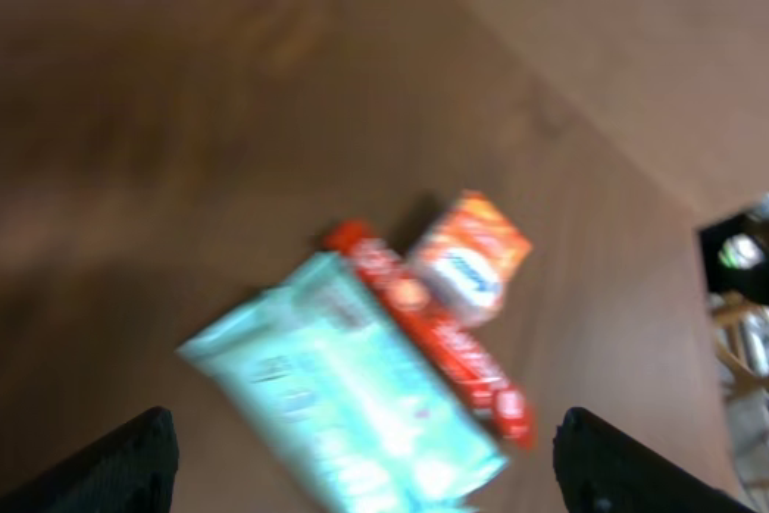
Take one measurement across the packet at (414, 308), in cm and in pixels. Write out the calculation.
Actual size ≈ 16.3 cm
Endpoints: (339, 224), (533, 439)
Apparent size = sqrt((533 - 339)^2 + (439 - 224)^2) = 290 px
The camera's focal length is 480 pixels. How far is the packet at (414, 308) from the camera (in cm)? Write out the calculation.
Distance = focal length * actual size / apparent size = 480 * 16.3 / 290 = 27.0 cm
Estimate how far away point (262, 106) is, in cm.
27.5
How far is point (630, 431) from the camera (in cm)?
32.8
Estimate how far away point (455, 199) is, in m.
0.34
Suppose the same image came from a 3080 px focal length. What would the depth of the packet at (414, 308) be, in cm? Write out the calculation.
Distance = focal length * actual size / apparent size = 3080 * 16.3 / 290 = 173.1 cm
